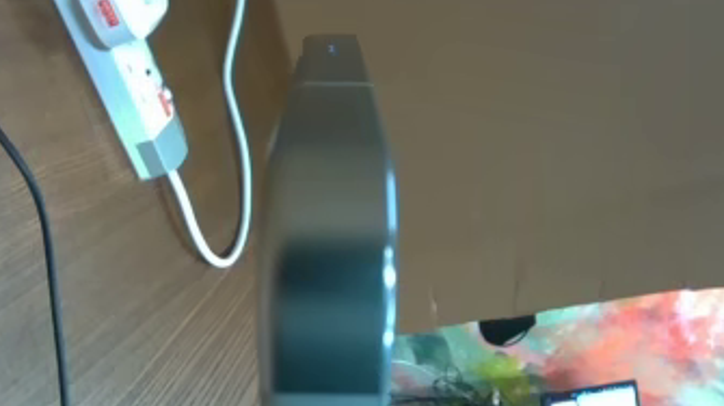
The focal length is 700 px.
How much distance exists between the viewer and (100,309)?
0.442 meters

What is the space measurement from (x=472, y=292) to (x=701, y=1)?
442 millimetres

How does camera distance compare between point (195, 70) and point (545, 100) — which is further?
point (545, 100)

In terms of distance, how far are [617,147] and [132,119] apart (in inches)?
23.92

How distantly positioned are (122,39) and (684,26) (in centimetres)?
63.8

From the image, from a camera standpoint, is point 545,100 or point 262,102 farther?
point 545,100

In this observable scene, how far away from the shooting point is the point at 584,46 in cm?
84.0

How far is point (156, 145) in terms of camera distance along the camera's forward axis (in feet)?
1.656

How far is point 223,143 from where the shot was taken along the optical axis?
26.48 inches

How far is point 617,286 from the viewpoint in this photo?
94.5 centimetres

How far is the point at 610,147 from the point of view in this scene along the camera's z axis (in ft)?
2.879

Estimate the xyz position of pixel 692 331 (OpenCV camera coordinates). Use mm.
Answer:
(1086, 427, 2335)

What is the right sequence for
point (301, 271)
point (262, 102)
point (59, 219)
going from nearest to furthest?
point (301, 271) → point (59, 219) → point (262, 102)

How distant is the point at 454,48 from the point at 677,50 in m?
0.250

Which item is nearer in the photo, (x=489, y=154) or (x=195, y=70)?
(x=195, y=70)

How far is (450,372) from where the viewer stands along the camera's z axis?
95.76 inches

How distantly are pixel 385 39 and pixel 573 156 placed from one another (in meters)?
0.272

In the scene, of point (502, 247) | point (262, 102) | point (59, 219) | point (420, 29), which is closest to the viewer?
point (59, 219)

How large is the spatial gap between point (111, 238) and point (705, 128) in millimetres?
703

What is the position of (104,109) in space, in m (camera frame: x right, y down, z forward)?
(-0.182, -0.066, 0.492)

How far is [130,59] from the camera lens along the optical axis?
490 millimetres

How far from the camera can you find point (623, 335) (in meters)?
2.374

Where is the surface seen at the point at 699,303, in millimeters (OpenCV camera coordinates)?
(1091, 329, 2310)
